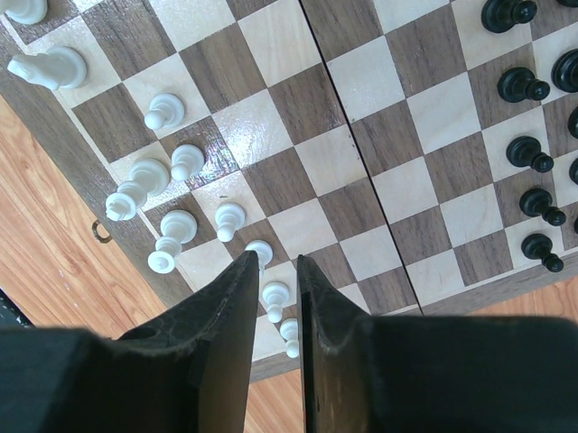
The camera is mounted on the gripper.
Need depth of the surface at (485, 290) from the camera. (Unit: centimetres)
23.5 centimetres
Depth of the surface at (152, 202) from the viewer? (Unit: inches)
8.2 inches
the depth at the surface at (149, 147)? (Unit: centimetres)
19.3 centimetres
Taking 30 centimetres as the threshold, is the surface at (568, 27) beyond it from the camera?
No
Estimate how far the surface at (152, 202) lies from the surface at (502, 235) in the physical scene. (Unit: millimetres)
195 millimetres
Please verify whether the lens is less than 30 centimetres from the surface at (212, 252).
Yes
